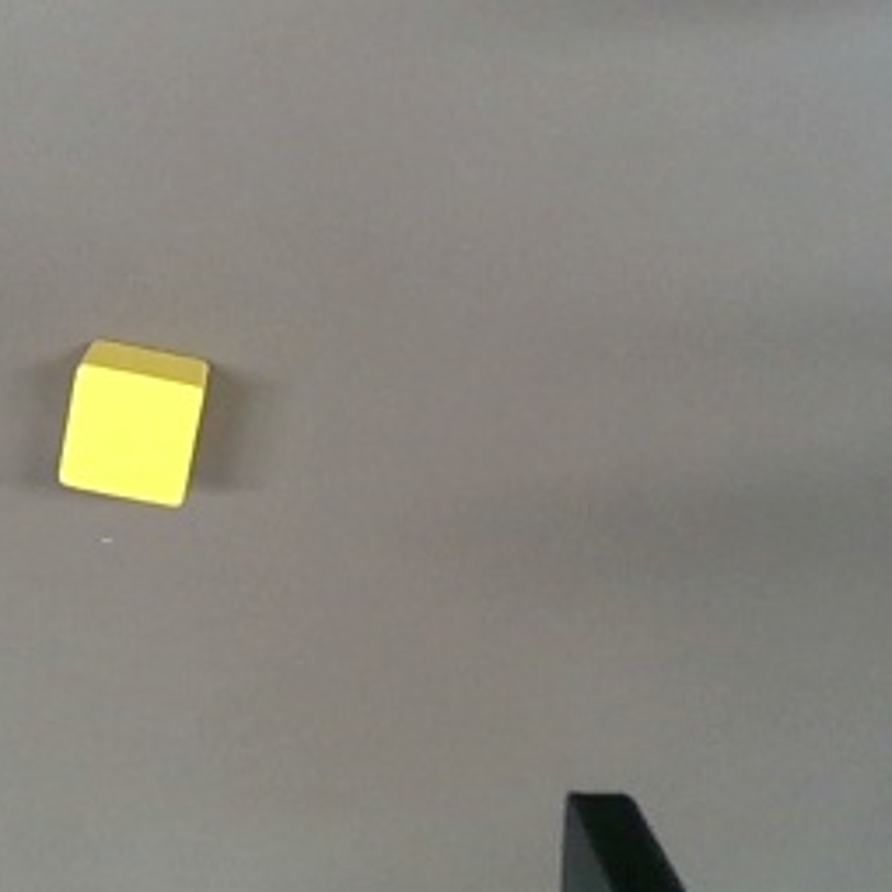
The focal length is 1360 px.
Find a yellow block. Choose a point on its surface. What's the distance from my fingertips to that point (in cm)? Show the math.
Where the fingertips would meet: at (178, 827), depth ≈ 16.4 cm
Yellow block: at (138, 400), depth ≈ 52.2 cm
Forward = object depth - fingertip depth = 52.2 - 16.4 = 35.8 cm
Right of the fingertips ≈ -3.9 cm
Down from the fingertips ≈ -3.4 cm
Straight-line distance = √(forward² + right² + down²) = √(35.8² + (-3.9)² + (-3.4)²) = 36.2 cm
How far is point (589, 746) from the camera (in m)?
0.603
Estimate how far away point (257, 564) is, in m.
0.587
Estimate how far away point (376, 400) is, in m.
0.573
